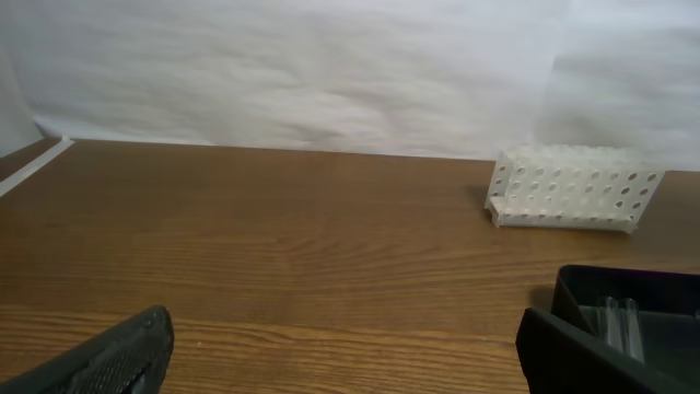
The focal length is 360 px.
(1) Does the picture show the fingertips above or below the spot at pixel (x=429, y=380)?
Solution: Above.
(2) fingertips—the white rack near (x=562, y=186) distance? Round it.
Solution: About 44 cm.
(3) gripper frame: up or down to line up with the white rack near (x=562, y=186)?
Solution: Down.
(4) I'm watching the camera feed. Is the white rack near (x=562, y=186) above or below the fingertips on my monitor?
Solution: Above.
